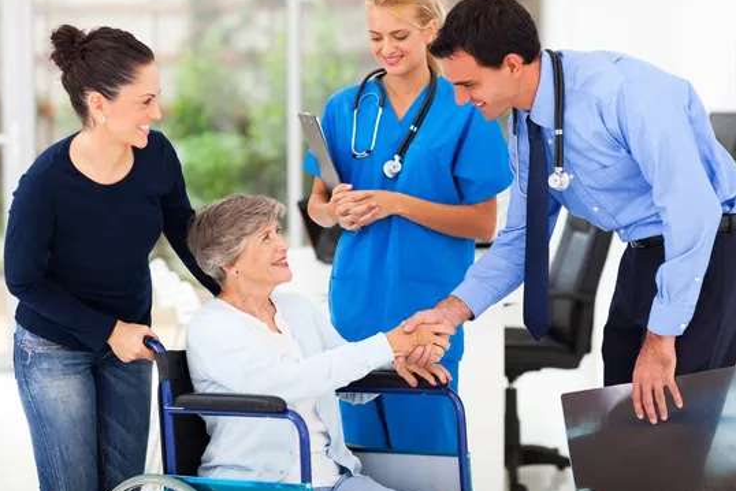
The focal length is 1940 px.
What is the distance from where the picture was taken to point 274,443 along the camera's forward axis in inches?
146

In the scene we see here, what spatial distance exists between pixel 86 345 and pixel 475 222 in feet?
3.48

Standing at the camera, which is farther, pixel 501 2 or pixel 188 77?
pixel 188 77

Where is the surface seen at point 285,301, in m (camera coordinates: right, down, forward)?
(-0.17, 0.12, 4.02)

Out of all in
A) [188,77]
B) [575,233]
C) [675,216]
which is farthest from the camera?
[188,77]

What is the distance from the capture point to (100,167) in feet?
11.8

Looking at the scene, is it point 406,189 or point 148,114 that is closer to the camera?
point 148,114

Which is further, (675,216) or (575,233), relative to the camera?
(575,233)

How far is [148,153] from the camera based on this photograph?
3751 mm

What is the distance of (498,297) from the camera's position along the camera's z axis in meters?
4.01

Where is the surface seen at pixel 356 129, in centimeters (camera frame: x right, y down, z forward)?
(-3, -26, 435)

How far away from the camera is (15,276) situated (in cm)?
345

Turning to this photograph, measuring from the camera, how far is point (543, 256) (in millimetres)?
3708

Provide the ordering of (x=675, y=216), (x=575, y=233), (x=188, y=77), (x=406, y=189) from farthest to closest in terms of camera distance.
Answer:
(x=188, y=77)
(x=575, y=233)
(x=406, y=189)
(x=675, y=216)

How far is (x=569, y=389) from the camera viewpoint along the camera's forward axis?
8.81 meters

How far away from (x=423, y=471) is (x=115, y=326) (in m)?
0.70

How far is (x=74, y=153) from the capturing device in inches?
140

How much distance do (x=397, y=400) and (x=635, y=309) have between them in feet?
2.80

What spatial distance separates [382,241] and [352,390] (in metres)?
0.59

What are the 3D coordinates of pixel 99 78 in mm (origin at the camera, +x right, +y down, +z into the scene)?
(-487, -302, 3513)

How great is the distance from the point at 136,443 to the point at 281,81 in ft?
22.4

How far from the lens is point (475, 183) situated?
170 inches

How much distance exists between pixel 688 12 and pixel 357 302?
569 centimetres
